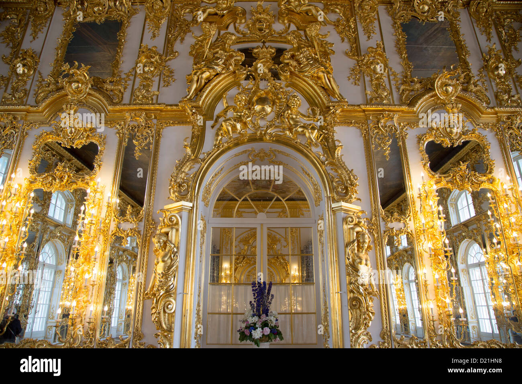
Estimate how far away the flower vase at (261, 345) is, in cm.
512.9
